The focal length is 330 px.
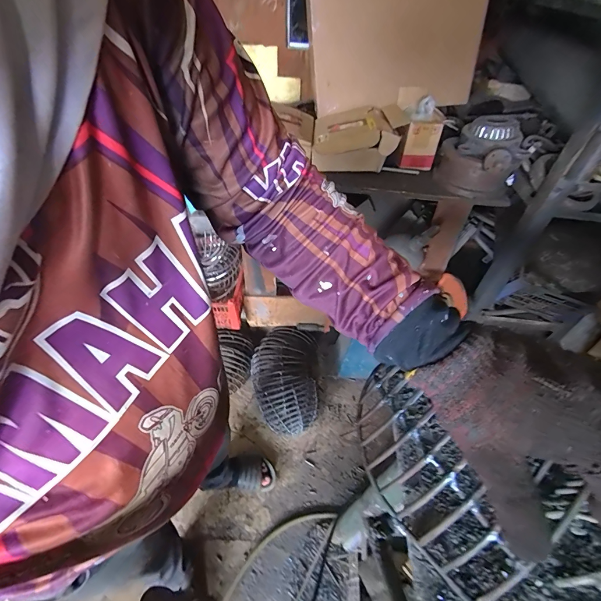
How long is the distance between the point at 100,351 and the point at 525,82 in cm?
173.0

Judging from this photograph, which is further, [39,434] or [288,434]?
[288,434]

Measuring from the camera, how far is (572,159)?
2.628 ft

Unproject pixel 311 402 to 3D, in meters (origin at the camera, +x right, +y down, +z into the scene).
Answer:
(0.042, 0.374, 1.203)

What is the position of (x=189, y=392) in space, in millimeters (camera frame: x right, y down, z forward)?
(-90, 75, 266)

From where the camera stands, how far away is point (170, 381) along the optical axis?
9.97 inches

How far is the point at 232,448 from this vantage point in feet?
3.762

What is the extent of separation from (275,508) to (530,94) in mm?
1821

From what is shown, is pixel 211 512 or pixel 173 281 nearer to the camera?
pixel 173 281

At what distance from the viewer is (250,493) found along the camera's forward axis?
108.4cm

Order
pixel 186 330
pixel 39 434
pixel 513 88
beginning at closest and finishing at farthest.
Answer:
1. pixel 39 434
2. pixel 186 330
3. pixel 513 88

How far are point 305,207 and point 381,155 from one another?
0.817m

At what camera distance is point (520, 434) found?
0.207 metres

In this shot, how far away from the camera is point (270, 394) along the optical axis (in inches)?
46.10

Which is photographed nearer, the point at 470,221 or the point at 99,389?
the point at 99,389

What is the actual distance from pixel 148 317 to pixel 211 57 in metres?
0.173

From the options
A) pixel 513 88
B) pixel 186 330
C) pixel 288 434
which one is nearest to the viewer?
pixel 186 330

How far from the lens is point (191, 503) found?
1.056m

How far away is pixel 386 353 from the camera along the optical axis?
0.871 ft

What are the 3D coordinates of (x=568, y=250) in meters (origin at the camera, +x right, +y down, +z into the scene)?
(0.898, -0.169, 1.094)

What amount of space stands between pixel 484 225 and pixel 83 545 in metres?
1.497

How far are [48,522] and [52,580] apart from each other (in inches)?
7.39

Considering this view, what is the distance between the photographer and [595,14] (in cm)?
74.9
